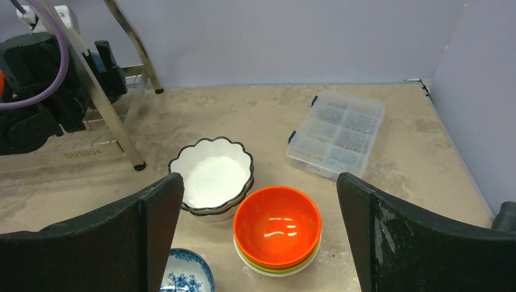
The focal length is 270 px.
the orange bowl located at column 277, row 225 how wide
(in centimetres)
About 11.0 cm across.

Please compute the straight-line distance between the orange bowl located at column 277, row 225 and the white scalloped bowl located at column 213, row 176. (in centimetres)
Looks like 15.1 cm.

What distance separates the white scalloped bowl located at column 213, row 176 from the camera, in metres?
Roughly 0.459 m.

